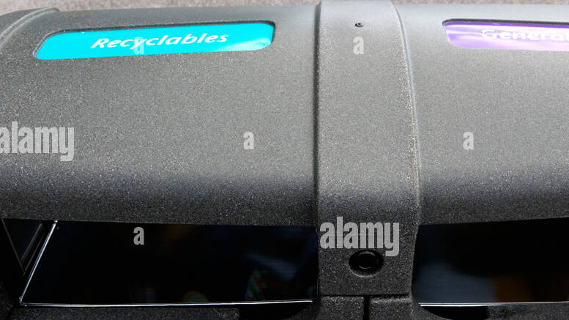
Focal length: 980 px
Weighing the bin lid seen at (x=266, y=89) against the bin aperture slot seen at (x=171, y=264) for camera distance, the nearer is the bin lid.
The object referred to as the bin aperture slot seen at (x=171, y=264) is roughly 1.3 feet long.
